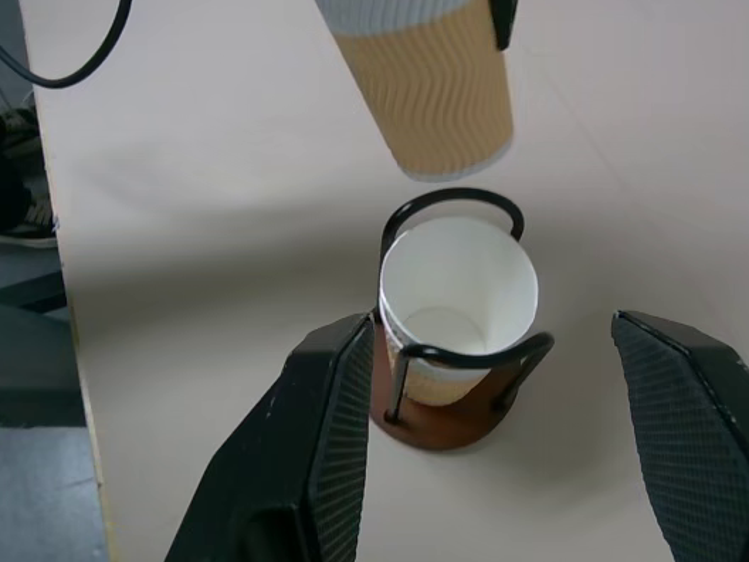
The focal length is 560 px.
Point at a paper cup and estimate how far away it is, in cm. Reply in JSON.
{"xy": [403, 3], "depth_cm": 17.8}
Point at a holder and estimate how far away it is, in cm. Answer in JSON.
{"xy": [457, 425], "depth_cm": 31.5}
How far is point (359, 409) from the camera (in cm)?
8.5
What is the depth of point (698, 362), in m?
0.076
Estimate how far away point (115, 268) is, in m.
0.369
